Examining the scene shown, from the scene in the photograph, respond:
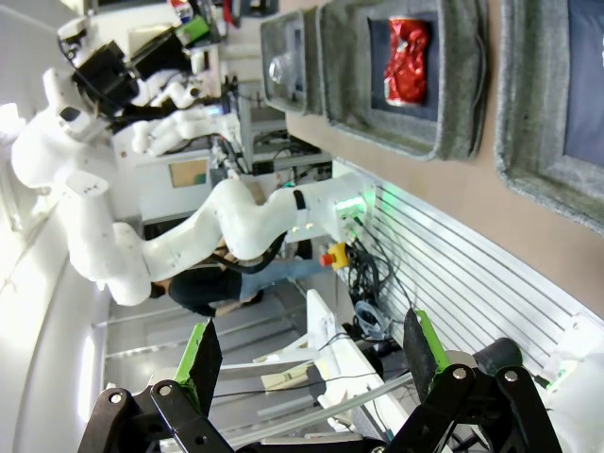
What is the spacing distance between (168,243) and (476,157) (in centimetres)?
68.5

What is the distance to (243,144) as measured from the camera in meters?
2.207

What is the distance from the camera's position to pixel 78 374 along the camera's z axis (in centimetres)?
254.3

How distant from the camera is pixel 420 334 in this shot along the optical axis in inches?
4.67

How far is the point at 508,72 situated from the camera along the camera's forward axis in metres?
0.240

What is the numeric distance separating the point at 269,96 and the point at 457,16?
2.102 feet

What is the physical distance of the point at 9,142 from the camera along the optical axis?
1.967m

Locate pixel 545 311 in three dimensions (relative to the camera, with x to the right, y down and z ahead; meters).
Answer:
(0.396, 0.125, 0.450)

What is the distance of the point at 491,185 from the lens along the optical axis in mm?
371

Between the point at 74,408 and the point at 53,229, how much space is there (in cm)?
172.3

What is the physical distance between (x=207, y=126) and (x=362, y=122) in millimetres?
1887

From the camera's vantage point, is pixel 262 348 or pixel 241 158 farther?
pixel 262 348

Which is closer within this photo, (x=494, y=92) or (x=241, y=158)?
(x=494, y=92)

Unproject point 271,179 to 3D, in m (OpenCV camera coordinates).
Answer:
(-0.232, -0.425, 2.667)

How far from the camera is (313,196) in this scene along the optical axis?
2.963ft

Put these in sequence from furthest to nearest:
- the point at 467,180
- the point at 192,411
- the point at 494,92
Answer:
the point at 467,180
the point at 494,92
the point at 192,411

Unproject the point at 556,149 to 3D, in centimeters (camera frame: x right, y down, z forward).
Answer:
(24.8, -8.2, 26.4)

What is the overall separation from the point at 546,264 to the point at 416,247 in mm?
459

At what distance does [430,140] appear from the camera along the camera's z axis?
17.60 inches

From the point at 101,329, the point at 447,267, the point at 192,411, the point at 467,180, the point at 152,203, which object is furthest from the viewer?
the point at 152,203

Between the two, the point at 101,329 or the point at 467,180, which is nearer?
the point at 467,180

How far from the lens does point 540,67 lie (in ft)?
0.823

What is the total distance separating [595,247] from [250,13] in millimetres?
3415
